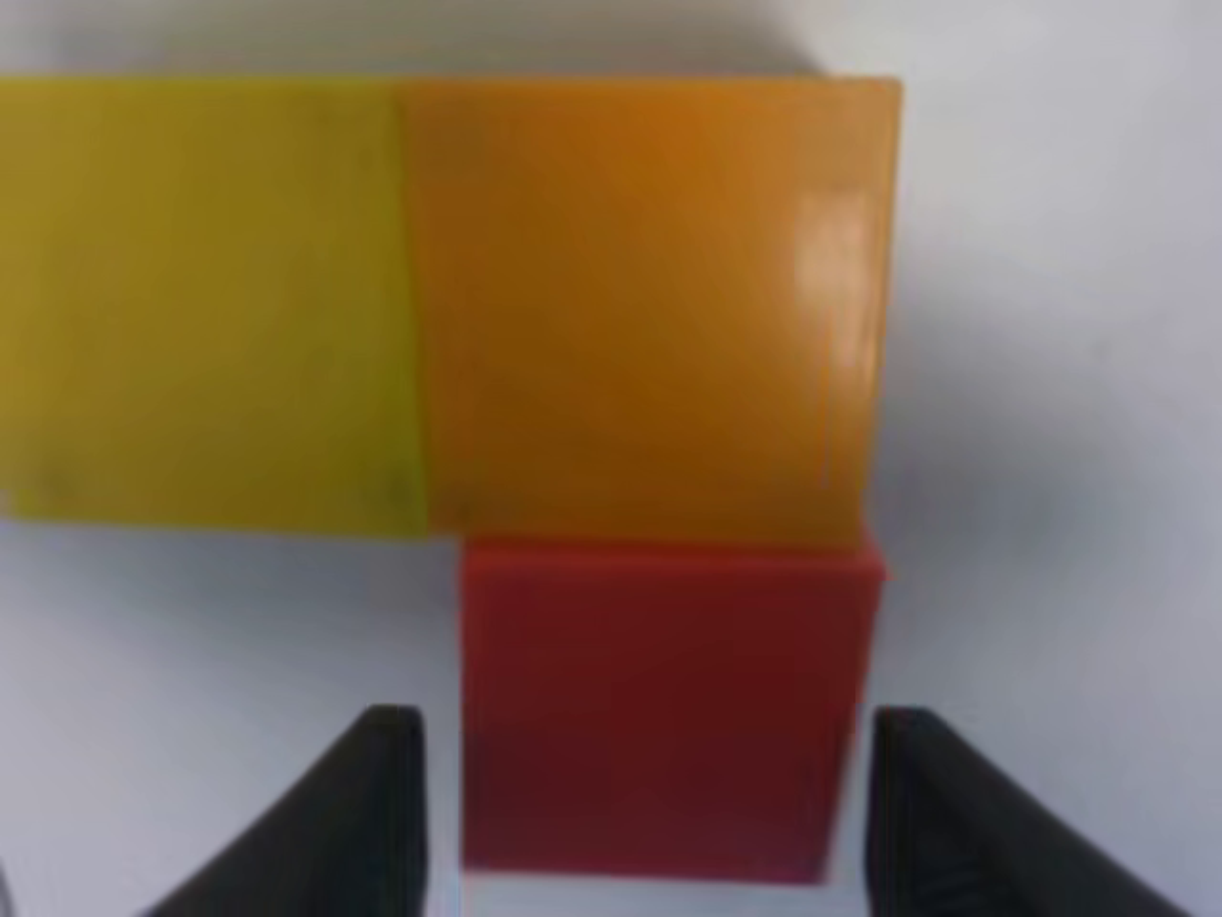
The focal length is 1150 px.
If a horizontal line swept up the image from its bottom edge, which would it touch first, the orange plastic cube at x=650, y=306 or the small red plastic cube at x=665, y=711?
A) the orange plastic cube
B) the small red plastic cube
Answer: B
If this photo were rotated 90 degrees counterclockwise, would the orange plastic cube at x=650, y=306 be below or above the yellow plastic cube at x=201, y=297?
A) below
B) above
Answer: B
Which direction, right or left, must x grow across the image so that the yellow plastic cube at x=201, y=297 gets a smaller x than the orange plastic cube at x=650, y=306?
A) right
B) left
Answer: A
